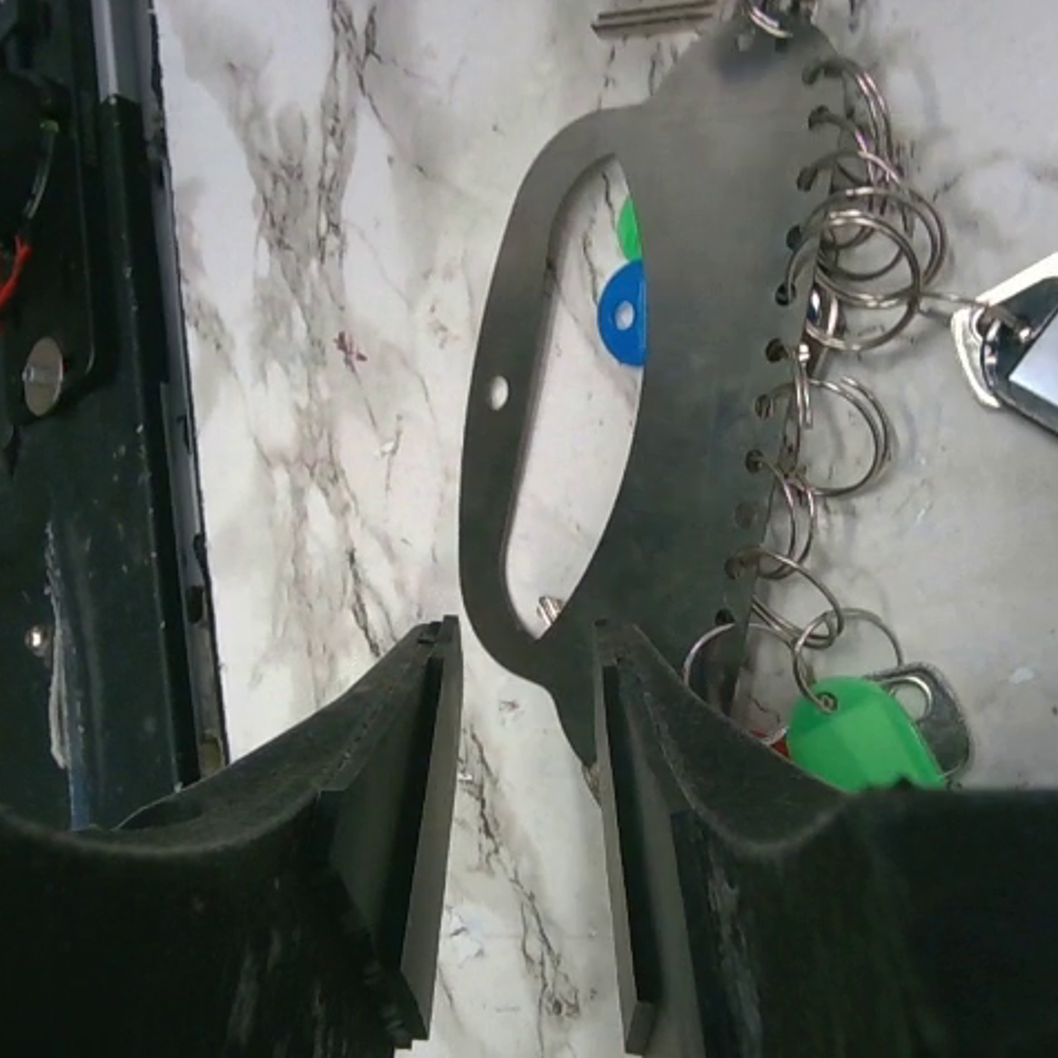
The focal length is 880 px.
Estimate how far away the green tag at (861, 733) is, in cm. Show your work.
True size: about 2.2 cm
Edge pixels: (786, 737), (918, 731)
Size in the image = sqrt((918 - 786)^2 + (737 - 731)^2) = 132 px
Depth = focal length * true size / size in the image = 880 * 2.2 / 132 = 14.7 cm
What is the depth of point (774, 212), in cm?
15.7
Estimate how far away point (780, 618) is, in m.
0.165
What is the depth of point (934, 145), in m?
0.152
